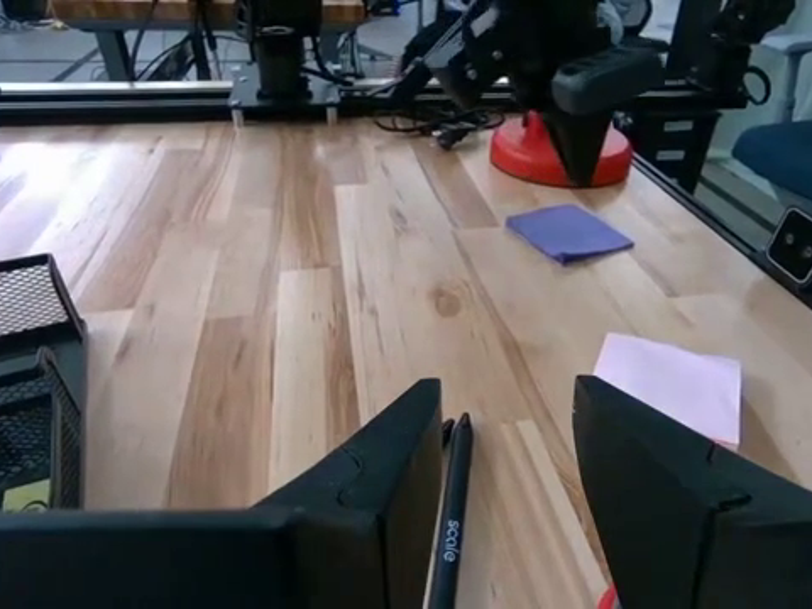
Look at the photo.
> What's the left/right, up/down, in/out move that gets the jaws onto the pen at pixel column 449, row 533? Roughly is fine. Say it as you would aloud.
one inch to the left; five inches down; four inches forward
